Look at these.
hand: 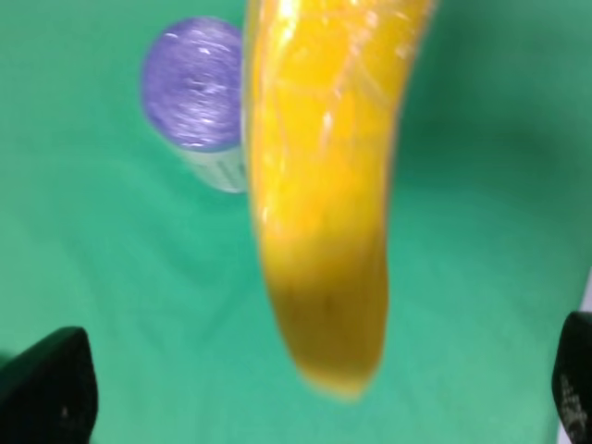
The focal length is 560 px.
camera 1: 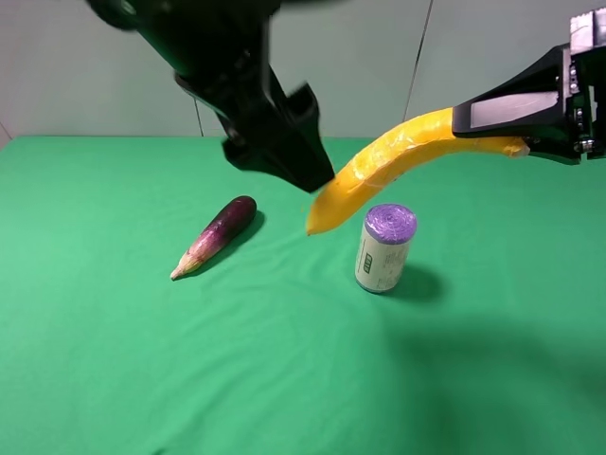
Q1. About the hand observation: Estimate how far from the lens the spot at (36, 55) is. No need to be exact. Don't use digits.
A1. Three hundred sixty-one millimetres.

